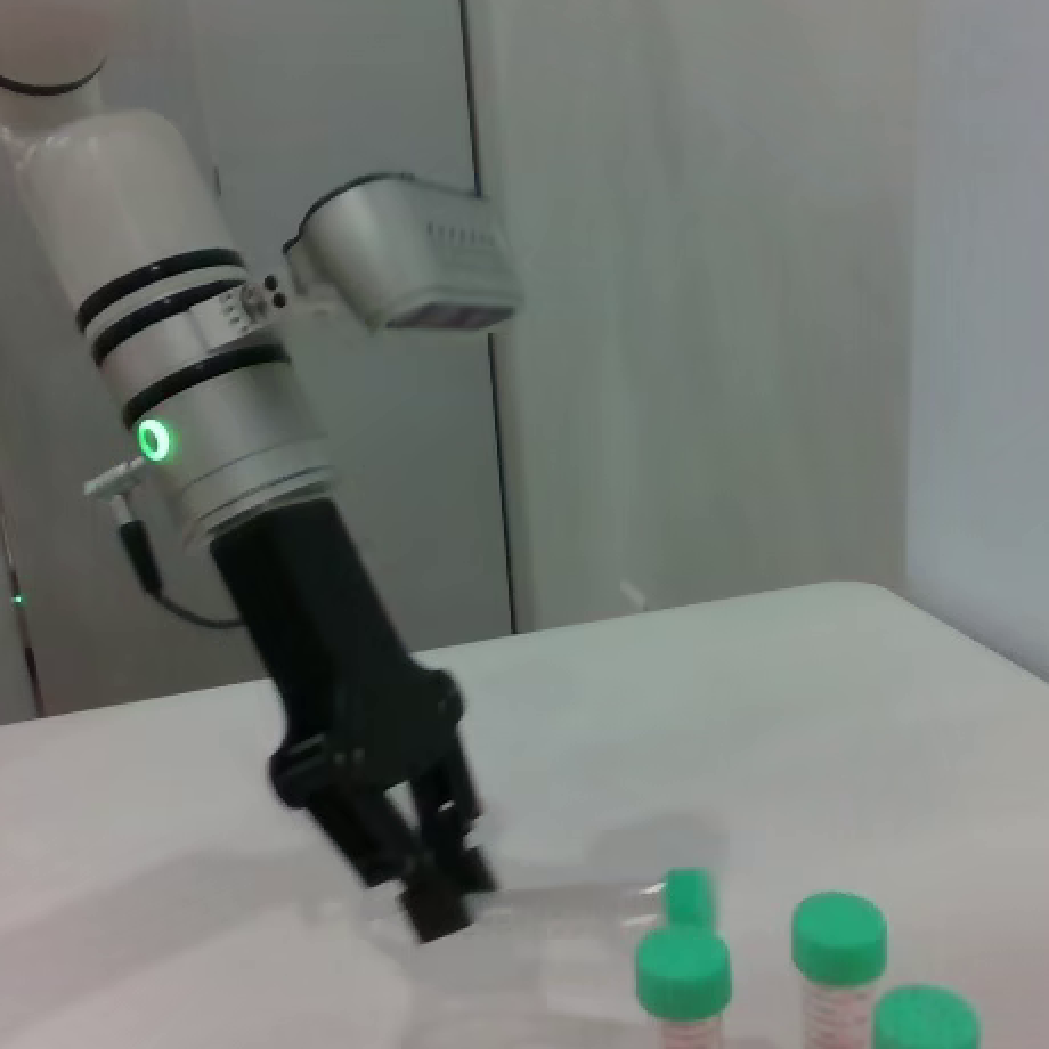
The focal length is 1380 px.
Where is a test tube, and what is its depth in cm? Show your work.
Location: (838, 929)
Edge pixels: (801, 970), (883, 970)
Span in the image = 883 - 801 = 82 px
Actual span ≈ 1.8 cm
Distance = focal length · actual span / span in the image = 1380 · 1.8 / 82 = 30.3 cm
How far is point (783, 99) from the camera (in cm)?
127.7
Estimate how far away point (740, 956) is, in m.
0.512
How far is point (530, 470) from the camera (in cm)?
221.3
